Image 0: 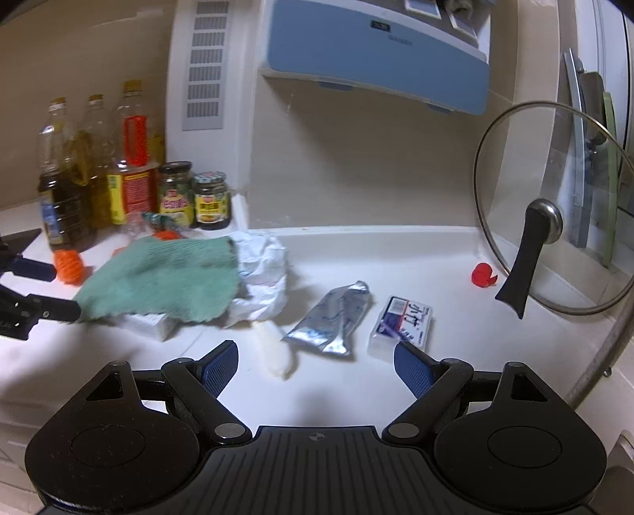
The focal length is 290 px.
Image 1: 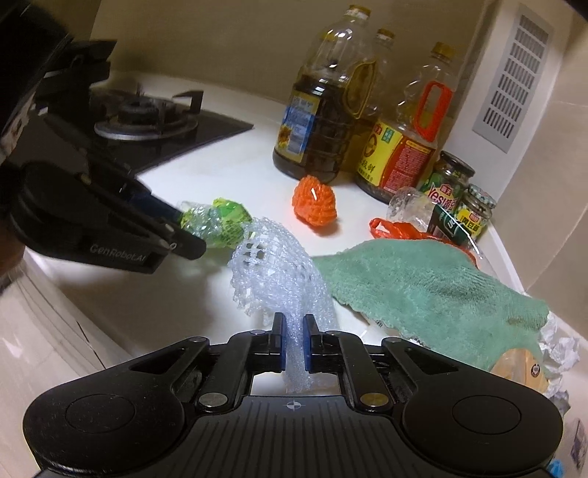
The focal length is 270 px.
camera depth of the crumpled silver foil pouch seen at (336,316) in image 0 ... 29.9 centimeters
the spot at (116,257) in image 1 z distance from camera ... 11.3 centimeters
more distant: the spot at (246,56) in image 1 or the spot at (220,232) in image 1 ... the spot at (246,56) in image 1
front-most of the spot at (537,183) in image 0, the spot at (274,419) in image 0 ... the spot at (274,419) in image 0
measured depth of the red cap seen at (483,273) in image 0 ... 42.1 centimeters
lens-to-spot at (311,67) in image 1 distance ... 31.9 centimeters
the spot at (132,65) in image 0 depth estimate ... 40.1 centimeters
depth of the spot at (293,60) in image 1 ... 50.9 centimeters
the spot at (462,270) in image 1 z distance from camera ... 19.7 centimeters
